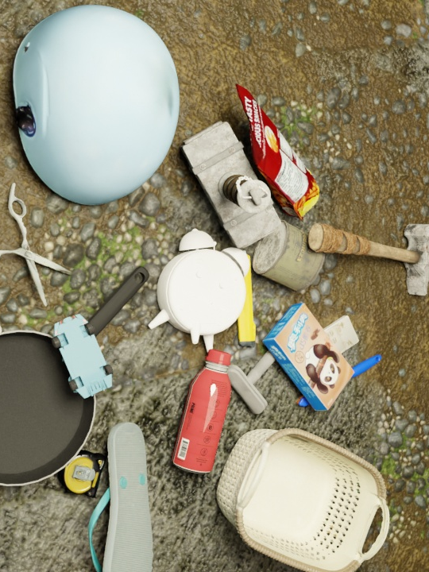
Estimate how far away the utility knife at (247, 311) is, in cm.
113.2
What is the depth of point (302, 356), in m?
1.13
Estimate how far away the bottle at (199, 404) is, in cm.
106.8
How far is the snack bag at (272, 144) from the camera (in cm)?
107.1
